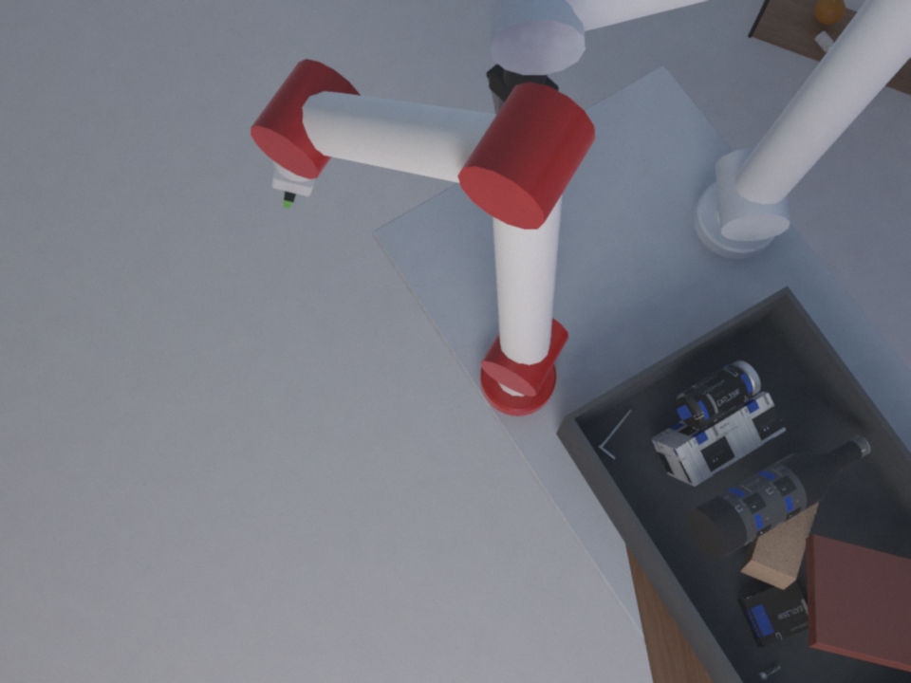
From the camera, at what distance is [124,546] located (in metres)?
2.291

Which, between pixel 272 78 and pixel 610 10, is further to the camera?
pixel 272 78

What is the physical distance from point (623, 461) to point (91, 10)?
208.2 centimetres

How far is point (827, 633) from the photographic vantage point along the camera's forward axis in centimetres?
131.1

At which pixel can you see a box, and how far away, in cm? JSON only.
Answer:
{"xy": [717, 440], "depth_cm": 143.0}

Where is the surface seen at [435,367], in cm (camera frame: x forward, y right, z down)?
(242.9, -5.1, 6.5)

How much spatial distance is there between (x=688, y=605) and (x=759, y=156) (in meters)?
0.644

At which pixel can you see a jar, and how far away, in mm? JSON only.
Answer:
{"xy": [717, 395], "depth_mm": 1407}

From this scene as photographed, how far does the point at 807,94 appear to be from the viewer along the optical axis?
4.125 feet

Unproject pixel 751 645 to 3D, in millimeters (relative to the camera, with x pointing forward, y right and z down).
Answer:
(1437, 434, 447)

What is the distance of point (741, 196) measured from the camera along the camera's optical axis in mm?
1501

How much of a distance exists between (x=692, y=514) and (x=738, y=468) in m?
0.207

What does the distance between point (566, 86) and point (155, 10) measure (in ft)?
3.821

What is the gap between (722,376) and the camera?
4.679ft

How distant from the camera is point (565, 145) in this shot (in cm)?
86.7

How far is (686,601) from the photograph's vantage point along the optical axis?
134.2cm

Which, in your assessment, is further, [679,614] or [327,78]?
[679,614]

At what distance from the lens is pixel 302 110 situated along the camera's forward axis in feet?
3.498

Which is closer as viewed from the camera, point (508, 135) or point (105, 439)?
point (508, 135)
